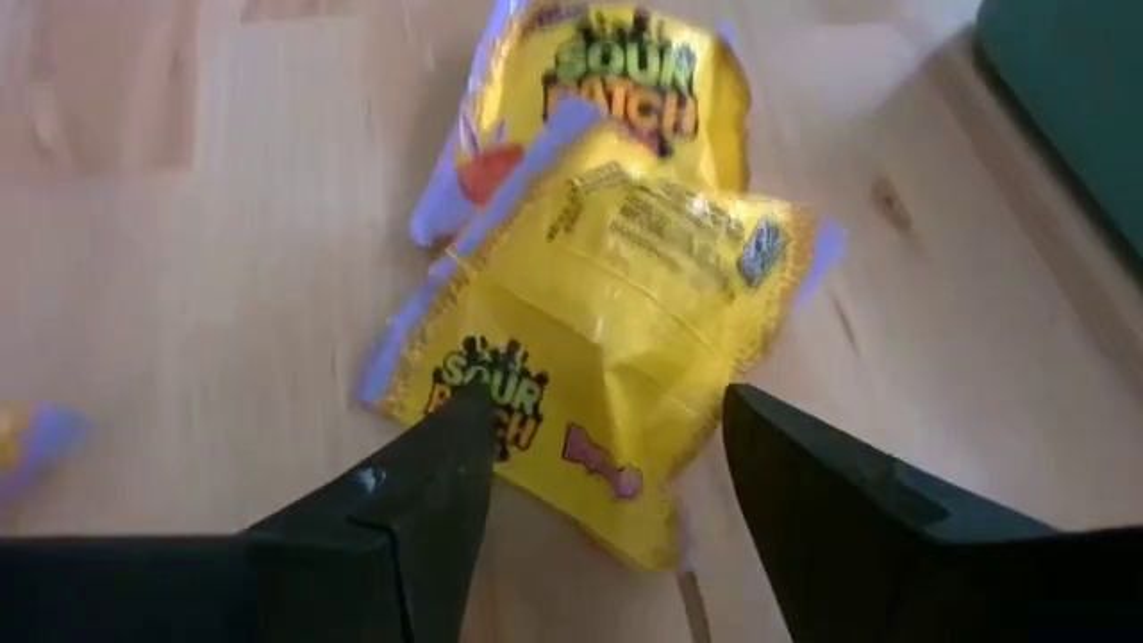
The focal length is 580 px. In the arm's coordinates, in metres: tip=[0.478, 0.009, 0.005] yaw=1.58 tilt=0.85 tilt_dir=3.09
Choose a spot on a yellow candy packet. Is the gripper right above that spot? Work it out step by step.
Yellow candy packet: pixel (604, 297)
Where the gripper would land: (624, 417)
Gap right in the picture ≈ -0.005 m
Gap up in the picture ≈ 0.017 m
Picture right, in the arm's axes = (cos(yaw), sin(yaw)) = (cos(1.58), sin(1.58)) = (-0.009, 1.000)
Picture up, in the arm's axes = (-sin(yaw), cos(yaw)) = (-1.000, -0.009)
Move = gap right * picture right + gap up * picture up = -0.005 * (-0.009, 1.000) + 0.017 * (-1.000, -0.009) = (-0.017, -0.005) m
New position = tip + move = (0.478, 0.009) + (-0.017, -0.005) = (0.461, 0.004) m
Length of the move = sqrt((-0.017)^2 + (-0.005)^2) = 0.018 m
Lined up (within 0.02 m)? 0.018 < 0.02, so yes
